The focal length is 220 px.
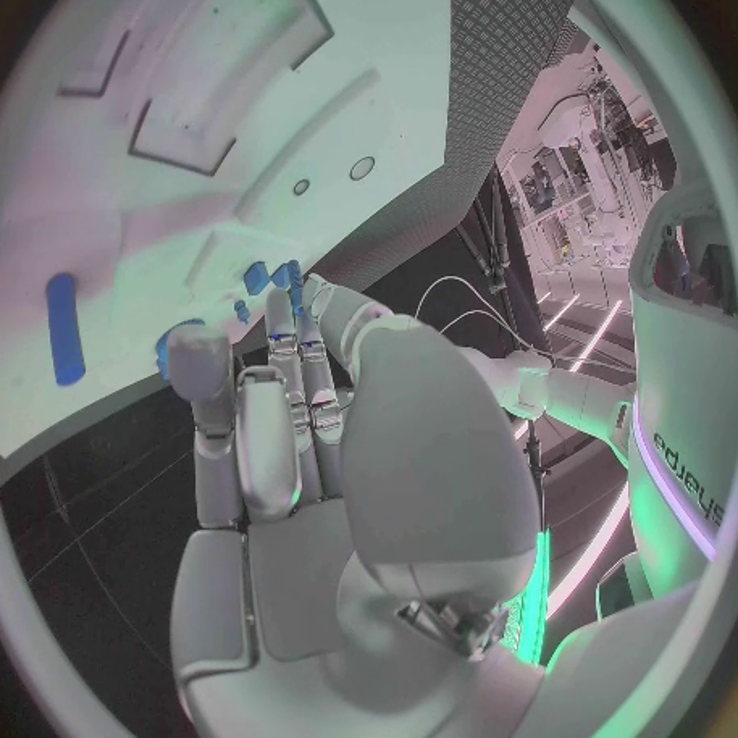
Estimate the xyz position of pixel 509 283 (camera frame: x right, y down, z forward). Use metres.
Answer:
(0.836, -0.403, 1.097)

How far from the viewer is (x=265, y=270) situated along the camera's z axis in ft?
0.587

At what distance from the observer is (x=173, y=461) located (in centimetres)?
54.4

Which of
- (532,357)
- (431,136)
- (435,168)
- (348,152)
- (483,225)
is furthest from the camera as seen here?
(483,225)

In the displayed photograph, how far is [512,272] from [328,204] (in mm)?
1338

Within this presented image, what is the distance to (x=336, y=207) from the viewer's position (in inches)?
6.94

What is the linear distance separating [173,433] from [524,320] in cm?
181.1

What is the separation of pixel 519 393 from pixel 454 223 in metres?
0.373

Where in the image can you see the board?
[175,175]

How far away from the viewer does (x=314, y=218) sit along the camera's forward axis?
172mm

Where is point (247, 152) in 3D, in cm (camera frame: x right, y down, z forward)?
(-6.1, -8.9, 7.8)

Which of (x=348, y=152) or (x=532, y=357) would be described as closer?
(x=348, y=152)

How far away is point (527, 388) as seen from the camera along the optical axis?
1.317 ft

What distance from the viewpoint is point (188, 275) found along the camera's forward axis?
12.5cm

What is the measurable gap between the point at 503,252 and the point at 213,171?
27.64 inches

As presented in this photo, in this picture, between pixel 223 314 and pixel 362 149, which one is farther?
pixel 223 314

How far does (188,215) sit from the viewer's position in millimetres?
85

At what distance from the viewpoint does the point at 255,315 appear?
1.001 feet
